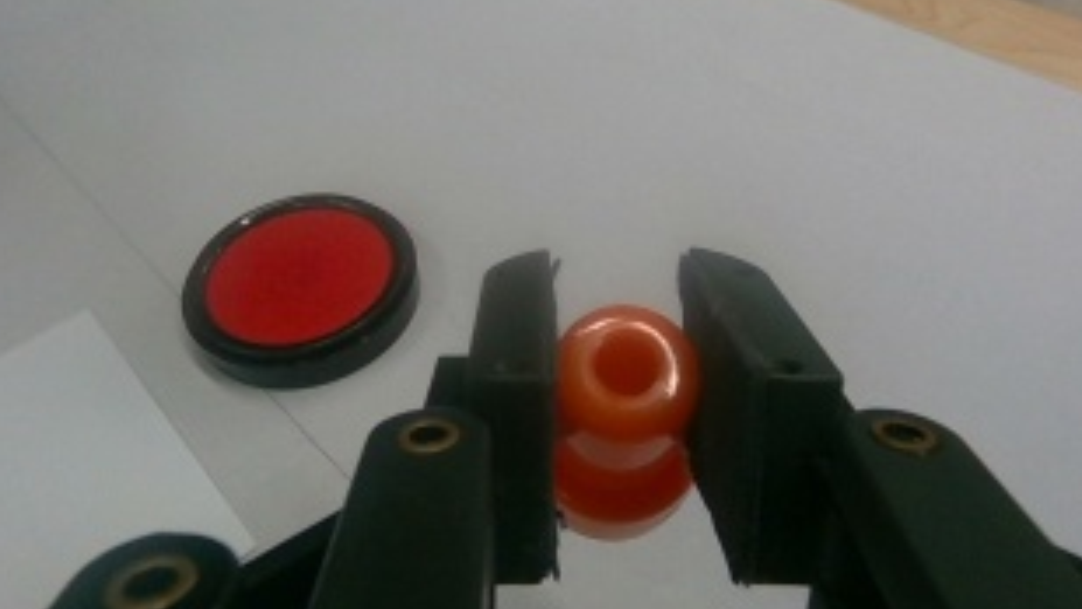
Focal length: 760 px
The camera is staying still. Which way should the red disc at (299, 281) move so it's centred from side to side in the photo? -> right
Is the red disc at (299, 281) too wide for gripper fingers that max out at 7 cm? Return a boolean. -> false
